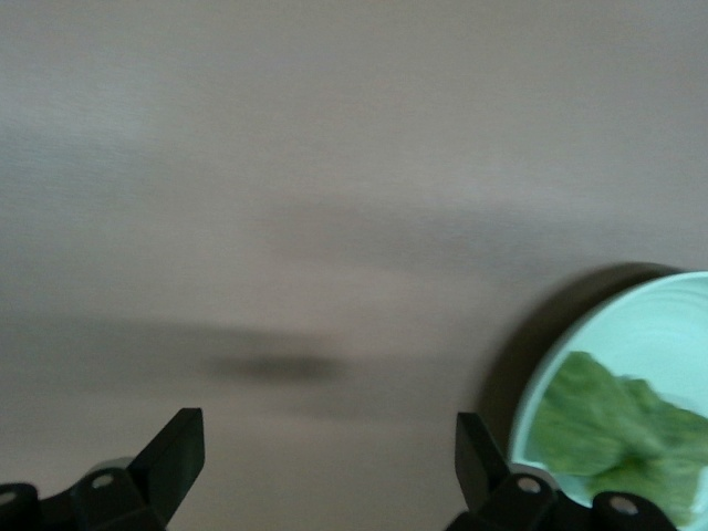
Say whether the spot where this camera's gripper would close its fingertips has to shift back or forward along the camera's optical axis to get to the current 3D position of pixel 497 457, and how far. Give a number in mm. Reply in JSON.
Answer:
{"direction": "back", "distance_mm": 45}

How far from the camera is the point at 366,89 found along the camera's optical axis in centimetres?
20.2

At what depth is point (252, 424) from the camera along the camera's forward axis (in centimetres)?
21.9

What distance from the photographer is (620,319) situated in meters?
0.241

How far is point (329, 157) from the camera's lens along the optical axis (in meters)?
0.204

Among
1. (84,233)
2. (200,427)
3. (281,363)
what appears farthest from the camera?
(281,363)

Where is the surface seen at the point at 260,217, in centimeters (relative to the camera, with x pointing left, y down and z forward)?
(4.6, -2.5, 20.2)

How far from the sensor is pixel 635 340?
9.75 inches

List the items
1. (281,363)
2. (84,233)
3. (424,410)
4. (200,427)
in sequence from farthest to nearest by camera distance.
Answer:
(424,410) > (281,363) > (84,233) > (200,427)

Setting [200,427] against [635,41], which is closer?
[200,427]

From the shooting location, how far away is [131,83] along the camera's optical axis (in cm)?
18.2

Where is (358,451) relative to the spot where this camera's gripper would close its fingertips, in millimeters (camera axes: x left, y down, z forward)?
(-11, 37, 69)

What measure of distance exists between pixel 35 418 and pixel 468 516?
205 millimetres

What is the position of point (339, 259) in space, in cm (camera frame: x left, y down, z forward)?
(0.9, -0.5, 21.3)

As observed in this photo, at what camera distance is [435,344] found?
0.231 meters

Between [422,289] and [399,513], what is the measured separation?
0.132 metres

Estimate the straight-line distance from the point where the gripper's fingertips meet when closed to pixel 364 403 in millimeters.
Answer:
67

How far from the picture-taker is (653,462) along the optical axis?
0.669ft

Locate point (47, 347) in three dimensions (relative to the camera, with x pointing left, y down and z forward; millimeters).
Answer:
(141, 35, 193)

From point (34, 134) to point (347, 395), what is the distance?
7.31 inches

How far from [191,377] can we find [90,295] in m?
0.060

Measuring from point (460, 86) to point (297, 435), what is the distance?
196mm

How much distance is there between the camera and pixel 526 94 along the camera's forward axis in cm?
21.8

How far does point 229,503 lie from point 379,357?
0.361 ft

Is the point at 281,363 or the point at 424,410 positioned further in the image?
the point at 424,410

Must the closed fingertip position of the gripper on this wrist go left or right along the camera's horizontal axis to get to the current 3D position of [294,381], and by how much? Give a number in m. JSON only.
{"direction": "left", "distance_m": 0.022}

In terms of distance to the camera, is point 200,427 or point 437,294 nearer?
point 200,427
